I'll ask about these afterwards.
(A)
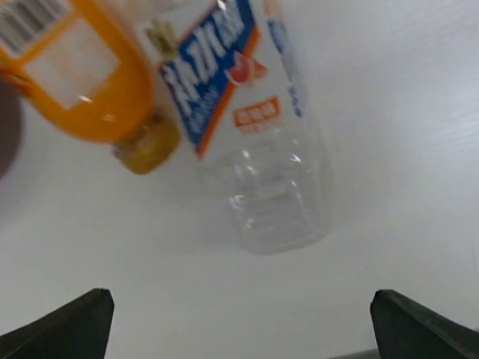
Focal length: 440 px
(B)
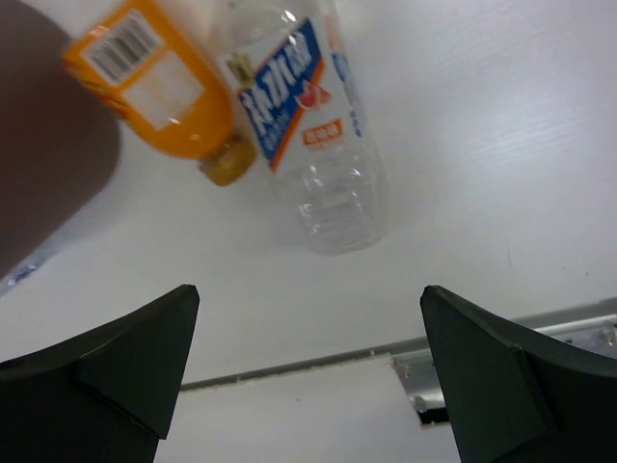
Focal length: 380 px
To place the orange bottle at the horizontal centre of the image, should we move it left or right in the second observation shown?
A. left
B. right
B
